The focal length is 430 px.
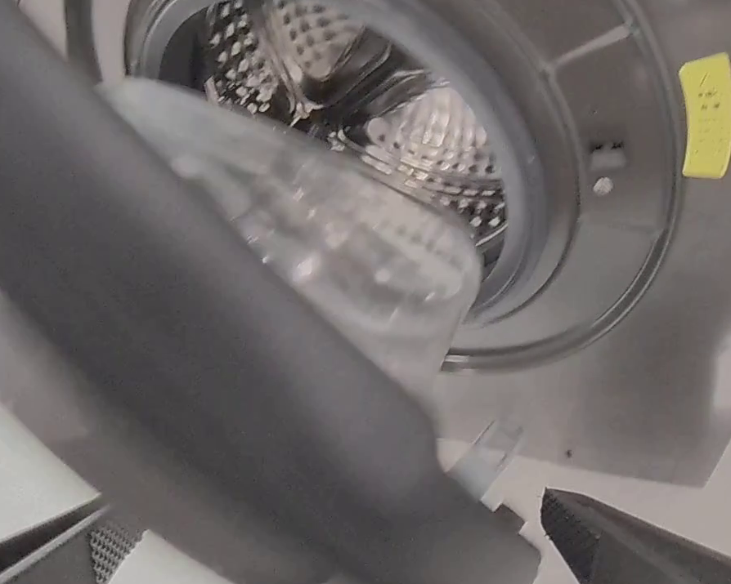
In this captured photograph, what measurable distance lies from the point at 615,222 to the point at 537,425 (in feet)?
0.906

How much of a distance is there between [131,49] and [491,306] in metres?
0.300

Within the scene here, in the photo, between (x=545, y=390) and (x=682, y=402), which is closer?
(x=682, y=402)

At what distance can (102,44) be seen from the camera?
0.780ft

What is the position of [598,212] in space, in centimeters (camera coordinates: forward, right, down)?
(19.1, 11.3, -3.7)

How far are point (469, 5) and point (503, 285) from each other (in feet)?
0.562

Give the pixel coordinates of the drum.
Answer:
[332, 87]

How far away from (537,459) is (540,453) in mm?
22

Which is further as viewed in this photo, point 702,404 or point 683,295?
point 702,404

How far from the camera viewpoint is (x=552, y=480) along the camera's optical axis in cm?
49.5

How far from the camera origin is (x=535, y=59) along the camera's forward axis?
0.486 ft

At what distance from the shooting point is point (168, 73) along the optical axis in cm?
25.7

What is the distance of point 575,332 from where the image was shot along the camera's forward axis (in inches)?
10.56

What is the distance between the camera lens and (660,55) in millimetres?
120

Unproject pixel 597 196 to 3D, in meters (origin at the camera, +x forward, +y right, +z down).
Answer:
(0.185, 0.109, -0.044)

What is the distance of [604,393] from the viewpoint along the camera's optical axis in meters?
0.304

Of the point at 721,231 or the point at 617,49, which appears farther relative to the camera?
the point at 721,231

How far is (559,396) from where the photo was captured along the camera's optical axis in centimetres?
34.1
